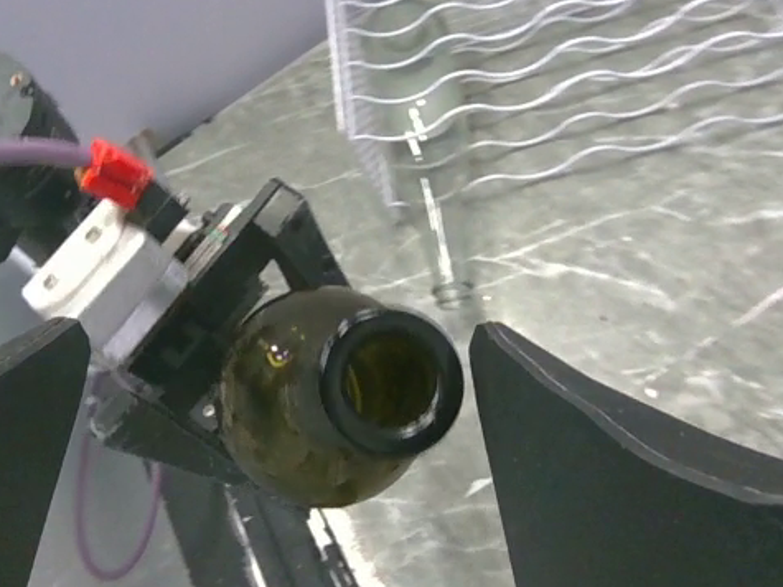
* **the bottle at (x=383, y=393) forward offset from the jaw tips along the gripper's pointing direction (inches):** 0.4
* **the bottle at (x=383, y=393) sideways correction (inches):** 1.1 to the right
